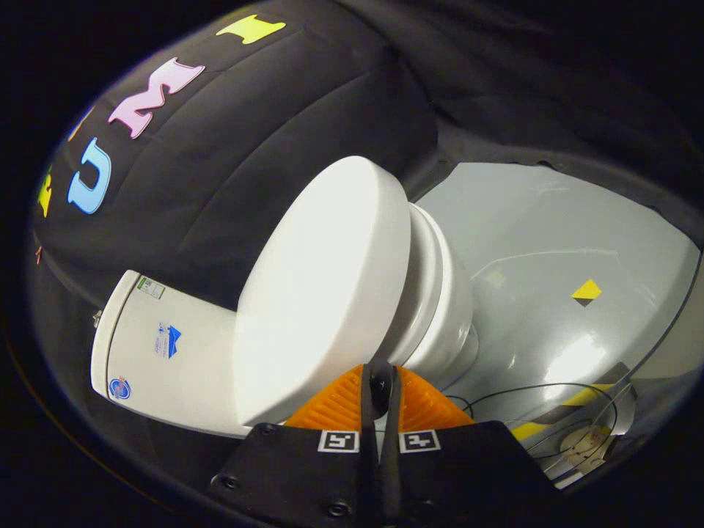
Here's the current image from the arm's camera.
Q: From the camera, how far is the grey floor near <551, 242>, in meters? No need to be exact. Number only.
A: 0.40
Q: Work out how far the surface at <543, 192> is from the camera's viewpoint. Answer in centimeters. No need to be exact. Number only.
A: 47
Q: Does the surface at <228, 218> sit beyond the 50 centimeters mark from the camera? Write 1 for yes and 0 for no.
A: 1
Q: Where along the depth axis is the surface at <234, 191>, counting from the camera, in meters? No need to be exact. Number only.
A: 0.72
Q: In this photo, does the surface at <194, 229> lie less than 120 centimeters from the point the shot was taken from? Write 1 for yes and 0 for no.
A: 1
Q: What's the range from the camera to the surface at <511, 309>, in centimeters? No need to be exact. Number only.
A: 40
